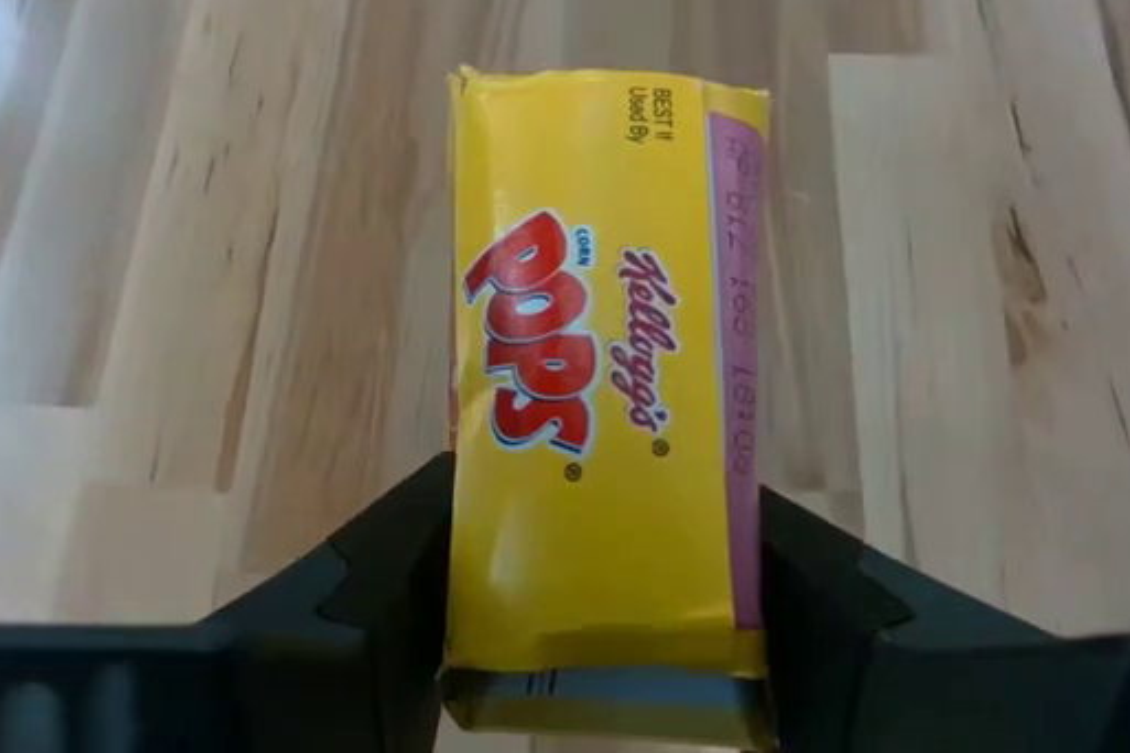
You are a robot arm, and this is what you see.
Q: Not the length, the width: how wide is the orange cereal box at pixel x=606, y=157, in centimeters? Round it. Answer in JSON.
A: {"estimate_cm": 3}
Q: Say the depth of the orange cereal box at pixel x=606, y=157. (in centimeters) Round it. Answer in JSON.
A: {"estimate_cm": 8}
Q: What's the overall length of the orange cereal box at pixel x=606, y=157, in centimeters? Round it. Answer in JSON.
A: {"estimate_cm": 6}
